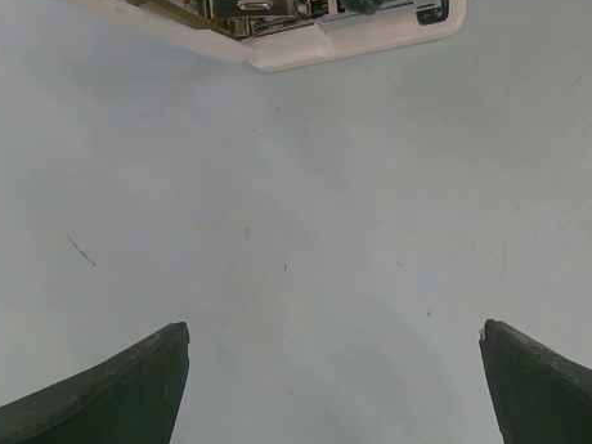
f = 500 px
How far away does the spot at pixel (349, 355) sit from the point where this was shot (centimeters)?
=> Its depth is about 23.3 cm.
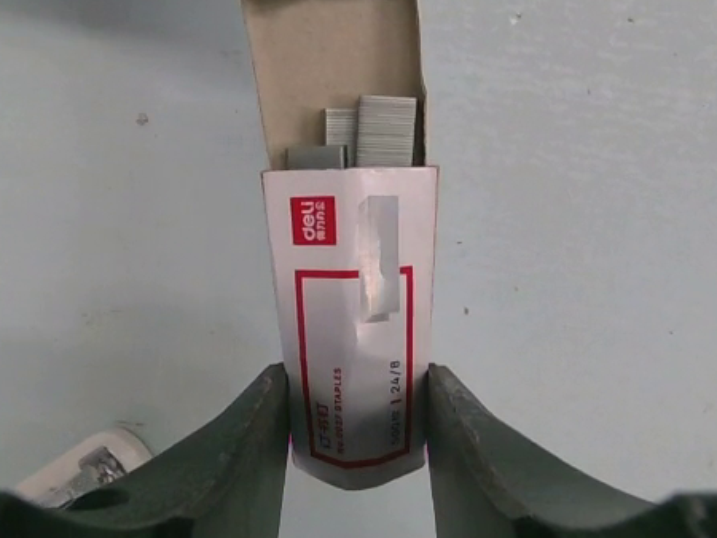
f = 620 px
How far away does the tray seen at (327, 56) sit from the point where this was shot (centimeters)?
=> Its depth is about 13.4 cm.
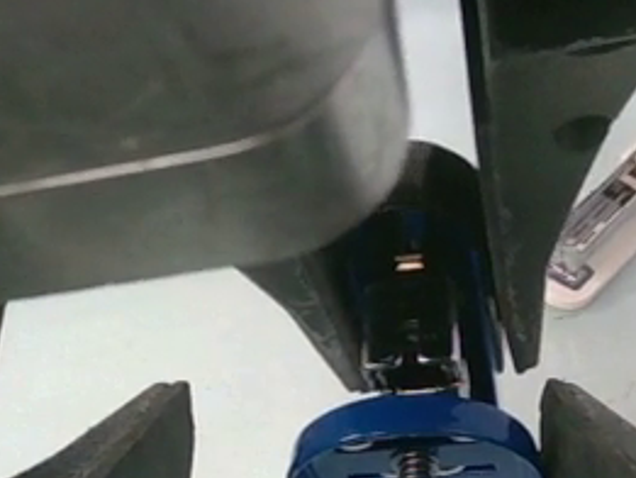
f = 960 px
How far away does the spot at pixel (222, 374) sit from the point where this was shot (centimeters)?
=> Its depth is about 38.1 cm.
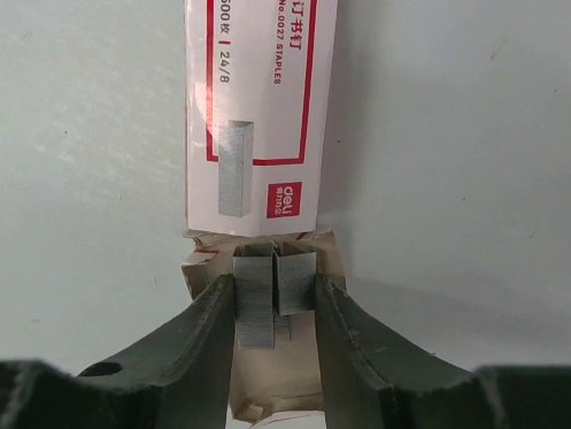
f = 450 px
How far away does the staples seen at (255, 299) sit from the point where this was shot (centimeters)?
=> Its depth is about 14.5 cm.
